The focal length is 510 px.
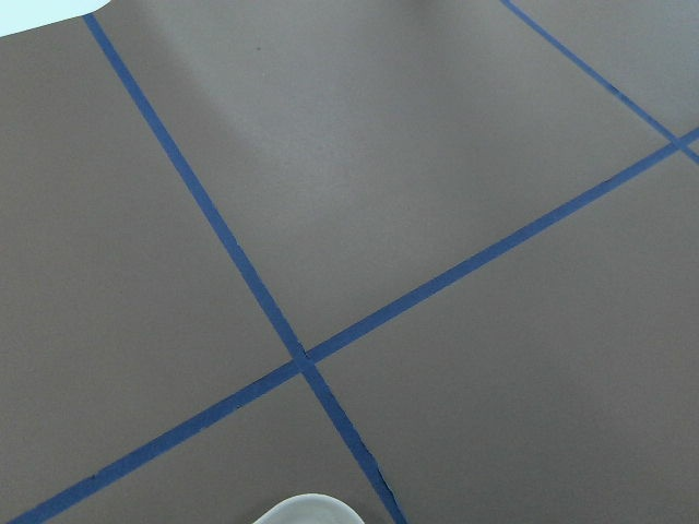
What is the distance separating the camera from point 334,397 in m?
0.318

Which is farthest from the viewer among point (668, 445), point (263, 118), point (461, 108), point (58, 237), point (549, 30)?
point (549, 30)

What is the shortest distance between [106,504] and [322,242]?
0.210 meters

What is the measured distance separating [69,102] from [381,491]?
387mm

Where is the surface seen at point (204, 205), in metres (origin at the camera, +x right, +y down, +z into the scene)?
(-0.109, -0.044, 0.381)

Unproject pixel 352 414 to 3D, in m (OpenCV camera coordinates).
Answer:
(0.001, 0.092, 0.314)

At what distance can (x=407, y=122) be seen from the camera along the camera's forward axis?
0.445 metres

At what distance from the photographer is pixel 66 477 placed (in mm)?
281

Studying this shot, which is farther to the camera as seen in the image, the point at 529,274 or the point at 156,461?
the point at 529,274

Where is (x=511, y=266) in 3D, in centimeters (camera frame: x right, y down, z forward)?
(12.0, 0.2, 37.9)

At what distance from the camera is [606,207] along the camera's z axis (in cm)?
41.8

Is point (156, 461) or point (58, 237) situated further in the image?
point (58, 237)

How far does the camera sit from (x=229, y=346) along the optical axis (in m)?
0.328

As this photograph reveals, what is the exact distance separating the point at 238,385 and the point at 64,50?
1.145ft

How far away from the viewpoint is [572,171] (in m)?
0.435

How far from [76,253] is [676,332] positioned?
0.428 metres

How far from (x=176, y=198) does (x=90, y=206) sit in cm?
6.1

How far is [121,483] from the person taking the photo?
282 millimetres

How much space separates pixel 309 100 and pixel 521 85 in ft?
0.671

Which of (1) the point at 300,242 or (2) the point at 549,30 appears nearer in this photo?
(1) the point at 300,242

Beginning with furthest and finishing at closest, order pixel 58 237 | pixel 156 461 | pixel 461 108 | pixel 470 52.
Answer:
pixel 470 52
pixel 461 108
pixel 58 237
pixel 156 461

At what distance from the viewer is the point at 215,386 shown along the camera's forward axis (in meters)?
0.314

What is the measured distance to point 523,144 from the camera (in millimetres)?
446
